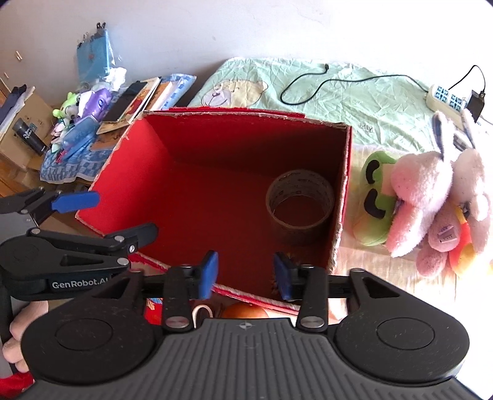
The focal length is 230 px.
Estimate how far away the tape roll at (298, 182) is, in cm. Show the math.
Physical span: about 9.5 cm
Opposite edges: (283, 241), (312, 171)
Span in the image = sqrt((312 - 283)^2 + (241 - 171)^2) = 76 px
Distance from the camera = focal length * physical span / span in the image = 230 * 9.5 / 76 = 28.8 cm
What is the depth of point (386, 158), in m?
0.257
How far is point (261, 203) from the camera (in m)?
0.339
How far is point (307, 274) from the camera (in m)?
0.092
